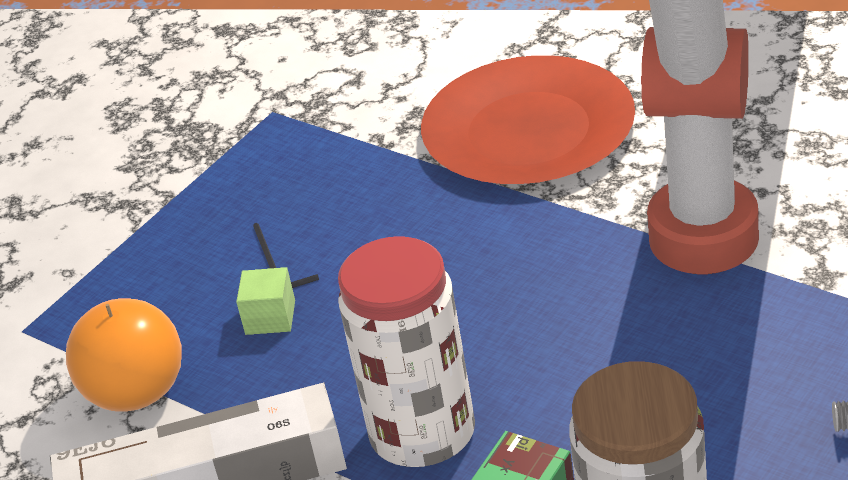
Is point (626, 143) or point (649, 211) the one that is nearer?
point (649, 211)

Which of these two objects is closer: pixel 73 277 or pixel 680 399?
pixel 680 399

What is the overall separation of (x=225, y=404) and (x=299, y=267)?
14.5 centimetres

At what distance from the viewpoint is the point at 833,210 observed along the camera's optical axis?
1.305m

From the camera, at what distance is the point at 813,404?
1.162 metres

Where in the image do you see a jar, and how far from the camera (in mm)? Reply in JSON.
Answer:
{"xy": [637, 425], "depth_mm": 1008}

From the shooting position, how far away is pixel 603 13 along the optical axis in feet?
5.065

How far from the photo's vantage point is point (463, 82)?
4.822 feet

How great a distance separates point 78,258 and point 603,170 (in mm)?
410

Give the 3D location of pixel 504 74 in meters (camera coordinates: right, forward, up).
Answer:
(0.066, 1.474, 0.136)

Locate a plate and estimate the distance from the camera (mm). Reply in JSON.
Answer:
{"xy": [527, 119], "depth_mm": 1435}

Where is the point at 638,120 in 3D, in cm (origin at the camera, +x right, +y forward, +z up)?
(17.0, 142.0, 9.5)

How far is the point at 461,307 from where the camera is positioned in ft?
4.199

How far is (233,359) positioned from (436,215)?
20.0 cm

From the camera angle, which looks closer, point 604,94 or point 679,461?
point 679,461

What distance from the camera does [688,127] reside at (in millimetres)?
1206

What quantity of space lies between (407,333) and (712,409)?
0.731 ft

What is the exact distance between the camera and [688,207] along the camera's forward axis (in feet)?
4.108

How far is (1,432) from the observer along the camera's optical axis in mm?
1246
